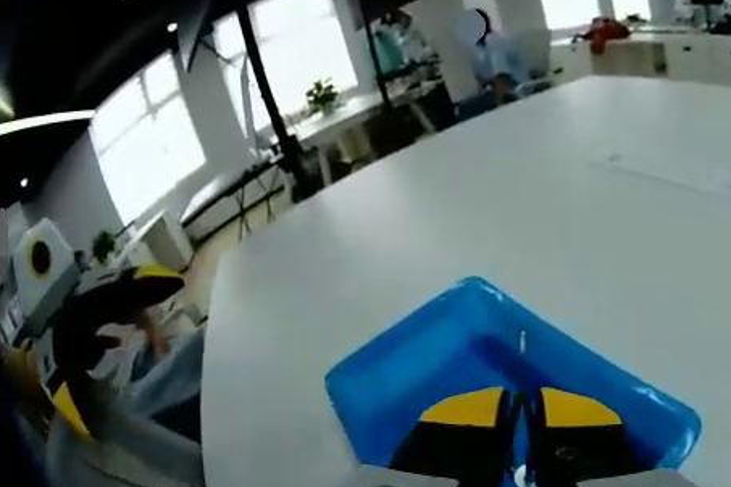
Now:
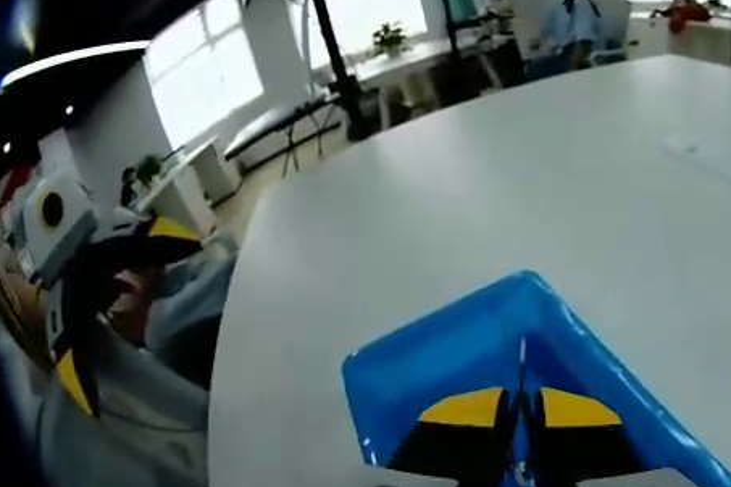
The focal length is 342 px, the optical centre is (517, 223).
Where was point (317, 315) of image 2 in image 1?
[292, 354]
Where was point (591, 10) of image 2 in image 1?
[510, 45]
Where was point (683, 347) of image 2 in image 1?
[630, 320]
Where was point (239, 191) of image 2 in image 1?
[192, 264]
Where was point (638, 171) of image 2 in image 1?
[568, 183]
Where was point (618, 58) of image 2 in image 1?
[544, 87]
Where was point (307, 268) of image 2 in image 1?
[276, 315]
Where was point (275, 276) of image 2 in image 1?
[246, 327]
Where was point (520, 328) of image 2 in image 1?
[477, 327]
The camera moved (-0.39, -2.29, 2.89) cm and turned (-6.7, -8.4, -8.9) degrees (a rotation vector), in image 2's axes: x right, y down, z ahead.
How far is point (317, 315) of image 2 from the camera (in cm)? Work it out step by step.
Same point in image 1: (292, 354)
Lens distortion: too large to triangulate
Estimated depth ≈ 26.3 cm
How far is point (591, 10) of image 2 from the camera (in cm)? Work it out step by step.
Same point in image 1: (510, 45)
Lens distortion: too large to triangulate
Estimated depth ≈ 181.3 cm
